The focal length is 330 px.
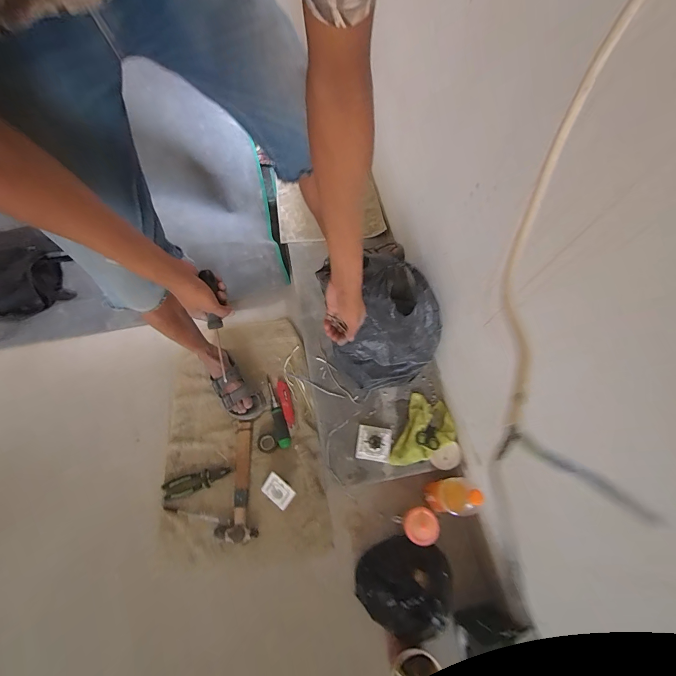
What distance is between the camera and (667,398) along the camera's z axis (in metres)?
0.386

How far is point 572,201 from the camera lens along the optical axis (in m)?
0.448

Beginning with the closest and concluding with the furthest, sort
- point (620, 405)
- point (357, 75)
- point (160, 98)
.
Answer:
point (357, 75)
point (620, 405)
point (160, 98)

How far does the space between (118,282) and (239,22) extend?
0.453 metres

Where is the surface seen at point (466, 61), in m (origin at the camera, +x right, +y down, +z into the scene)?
(0.235, -0.508, 0.600)

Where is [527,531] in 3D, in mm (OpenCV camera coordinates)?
(389, 396, 671)

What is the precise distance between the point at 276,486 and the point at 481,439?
0.532 m

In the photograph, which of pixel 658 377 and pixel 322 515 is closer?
pixel 658 377

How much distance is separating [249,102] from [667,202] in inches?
22.86

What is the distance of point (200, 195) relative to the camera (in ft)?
3.690

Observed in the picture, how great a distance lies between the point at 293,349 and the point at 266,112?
2.163 ft

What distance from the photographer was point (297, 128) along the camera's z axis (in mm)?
616

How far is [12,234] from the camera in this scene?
102.1cm

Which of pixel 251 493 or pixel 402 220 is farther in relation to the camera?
pixel 402 220

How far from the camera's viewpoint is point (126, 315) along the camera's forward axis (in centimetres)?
111.7

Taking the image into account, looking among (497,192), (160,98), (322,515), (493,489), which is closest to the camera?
(497,192)

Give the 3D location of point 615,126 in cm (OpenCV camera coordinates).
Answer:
(31.5, -24.0, 37.1)

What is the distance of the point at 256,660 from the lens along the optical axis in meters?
0.737

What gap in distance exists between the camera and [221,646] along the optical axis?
74.7 centimetres

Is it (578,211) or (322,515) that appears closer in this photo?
(578,211)

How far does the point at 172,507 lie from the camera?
0.862 meters

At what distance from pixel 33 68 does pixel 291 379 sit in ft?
2.687

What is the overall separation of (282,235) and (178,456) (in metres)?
0.782
